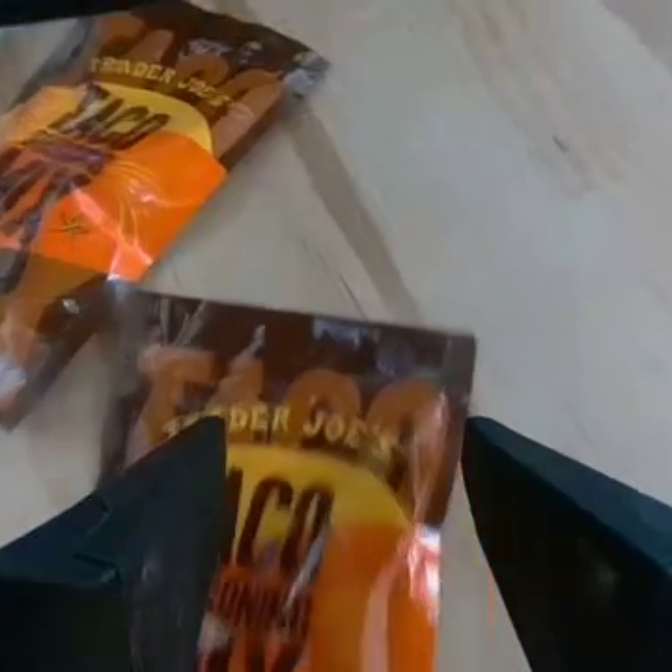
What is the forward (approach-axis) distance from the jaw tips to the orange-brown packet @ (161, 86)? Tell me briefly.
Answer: About 0.080 m along the axis.
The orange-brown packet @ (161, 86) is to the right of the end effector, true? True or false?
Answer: false
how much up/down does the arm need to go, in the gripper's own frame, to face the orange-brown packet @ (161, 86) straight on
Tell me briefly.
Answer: Around 0.062 m up, I think.
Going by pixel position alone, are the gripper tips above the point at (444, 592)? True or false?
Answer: True.
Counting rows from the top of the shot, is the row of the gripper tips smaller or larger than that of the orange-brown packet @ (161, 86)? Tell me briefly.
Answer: The row number is larger for the gripper tips.
